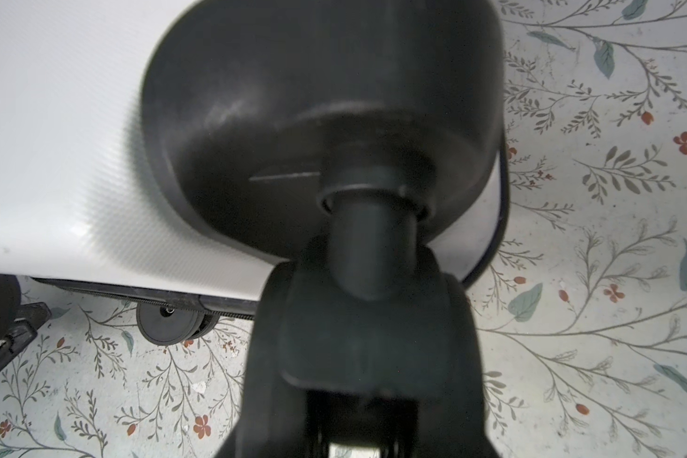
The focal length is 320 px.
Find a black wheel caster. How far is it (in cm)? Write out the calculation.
Position in the image: (167, 324)
Edges: (136, 320), (205, 333)
Size in the image = sqrt((205 - 136)^2 + (333 - 320)^2) = 70 px
Real size: about 6.5 cm
Distance from the camera = focal length * real size / size in the image = 320 * 6.5 / 70 = 29.7 cm
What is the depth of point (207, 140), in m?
0.063
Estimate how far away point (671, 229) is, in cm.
23.1
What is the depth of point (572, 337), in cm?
23.1
